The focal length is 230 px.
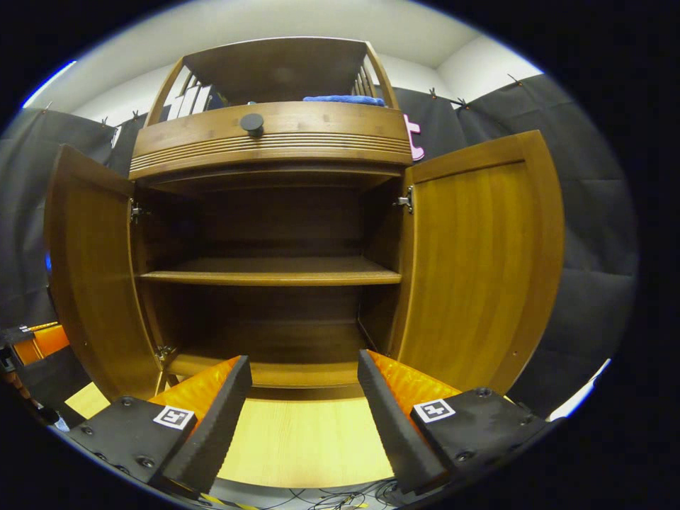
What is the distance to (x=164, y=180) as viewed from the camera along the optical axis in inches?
13.47

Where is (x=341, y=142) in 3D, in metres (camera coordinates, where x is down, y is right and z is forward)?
(-0.237, 0.012, 0.377)

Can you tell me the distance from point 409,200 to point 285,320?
0.70m

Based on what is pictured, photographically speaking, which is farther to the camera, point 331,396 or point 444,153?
point 444,153

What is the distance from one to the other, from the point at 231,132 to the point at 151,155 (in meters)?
0.19

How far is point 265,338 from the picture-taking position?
2.308 ft

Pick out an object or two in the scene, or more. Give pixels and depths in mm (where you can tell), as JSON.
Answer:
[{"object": "open cabinet", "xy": [268, 142], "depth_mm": 355}, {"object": "shelf", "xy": [268, 271]}, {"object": "tabletop", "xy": [303, 446]}]

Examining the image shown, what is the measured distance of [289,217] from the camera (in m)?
0.80

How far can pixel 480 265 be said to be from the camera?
0.26 m

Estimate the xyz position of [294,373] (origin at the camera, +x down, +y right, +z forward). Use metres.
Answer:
(0.355, -0.107, 0.511)

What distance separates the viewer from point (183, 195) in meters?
0.56

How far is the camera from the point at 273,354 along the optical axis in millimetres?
605

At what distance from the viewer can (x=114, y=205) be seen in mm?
268

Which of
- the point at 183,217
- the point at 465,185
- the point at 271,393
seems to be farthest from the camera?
the point at 183,217

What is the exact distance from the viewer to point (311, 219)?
0.82 meters

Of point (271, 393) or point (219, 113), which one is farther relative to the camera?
point (271, 393)

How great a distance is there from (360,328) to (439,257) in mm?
570

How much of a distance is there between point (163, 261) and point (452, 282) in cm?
66.6
